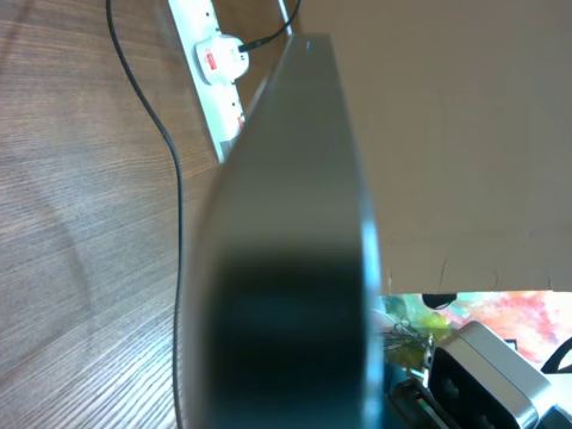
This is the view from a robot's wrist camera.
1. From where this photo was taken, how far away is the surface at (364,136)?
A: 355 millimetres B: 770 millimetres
B
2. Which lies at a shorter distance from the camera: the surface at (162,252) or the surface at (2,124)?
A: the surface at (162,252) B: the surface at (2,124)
B
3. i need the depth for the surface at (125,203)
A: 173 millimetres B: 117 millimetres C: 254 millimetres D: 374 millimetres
D
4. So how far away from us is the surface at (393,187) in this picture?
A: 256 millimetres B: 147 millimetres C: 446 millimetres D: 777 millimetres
D
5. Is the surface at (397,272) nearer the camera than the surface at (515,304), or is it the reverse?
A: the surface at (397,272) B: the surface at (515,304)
A
